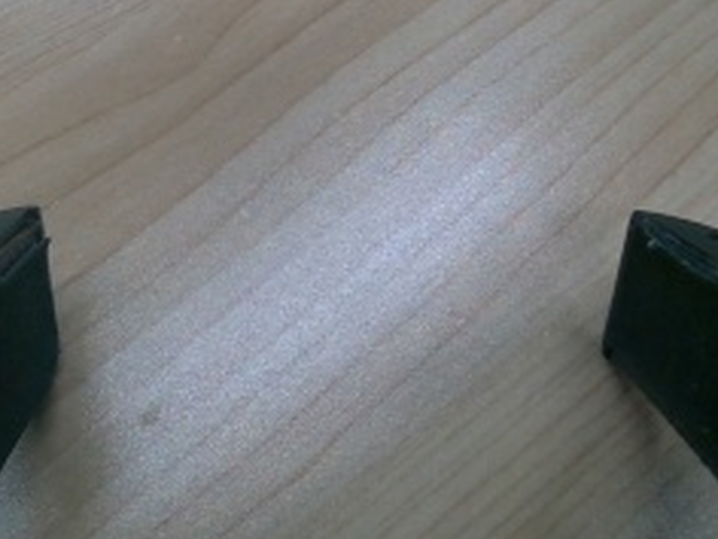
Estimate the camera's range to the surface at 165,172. 111 millimetres
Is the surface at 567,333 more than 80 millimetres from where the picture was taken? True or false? true
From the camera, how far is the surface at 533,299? 111 millimetres
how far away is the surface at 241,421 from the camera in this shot 97 millimetres
